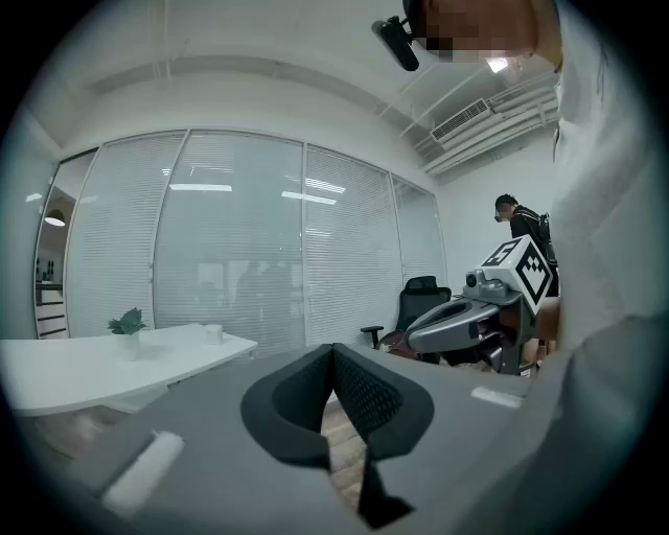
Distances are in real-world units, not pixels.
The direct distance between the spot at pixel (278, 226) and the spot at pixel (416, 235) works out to 5.4 feet.
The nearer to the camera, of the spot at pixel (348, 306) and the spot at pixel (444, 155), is the spot at pixel (348, 306).
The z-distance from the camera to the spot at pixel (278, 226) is 3.7 feet.
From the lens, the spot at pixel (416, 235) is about 6.1 feet away.
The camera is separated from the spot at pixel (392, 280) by 5.1 feet.
